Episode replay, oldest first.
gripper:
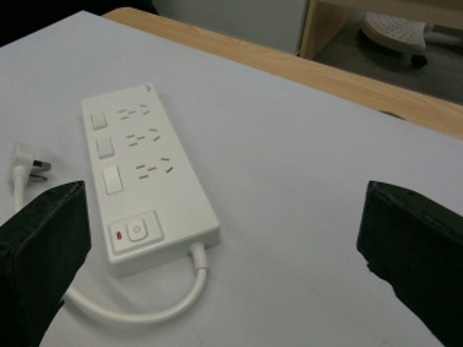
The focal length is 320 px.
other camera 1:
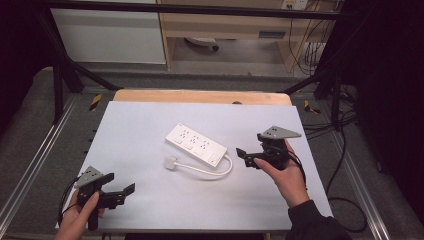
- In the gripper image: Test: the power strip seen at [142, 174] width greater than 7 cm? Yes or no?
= Yes
